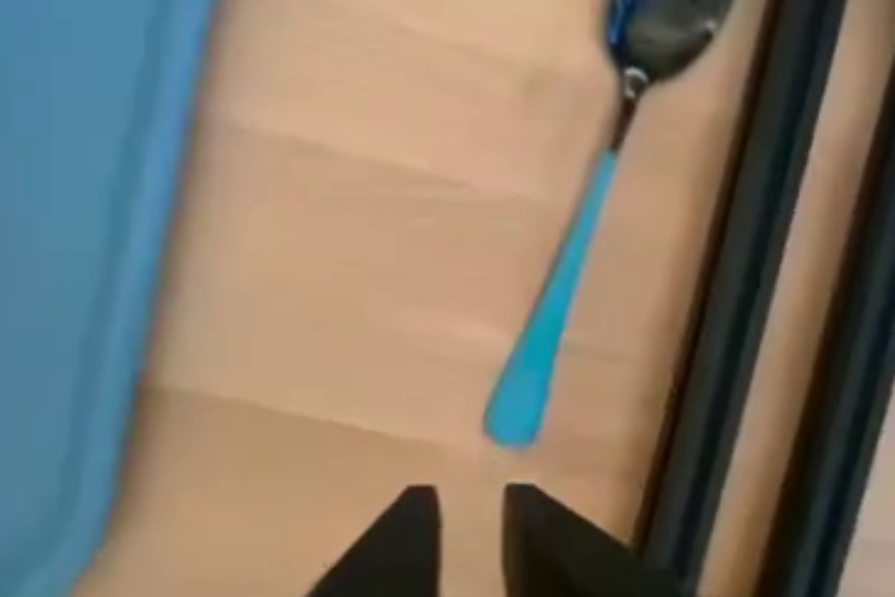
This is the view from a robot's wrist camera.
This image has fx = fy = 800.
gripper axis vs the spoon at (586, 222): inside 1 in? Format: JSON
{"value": false}
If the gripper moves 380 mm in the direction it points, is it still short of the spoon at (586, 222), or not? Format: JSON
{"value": false}
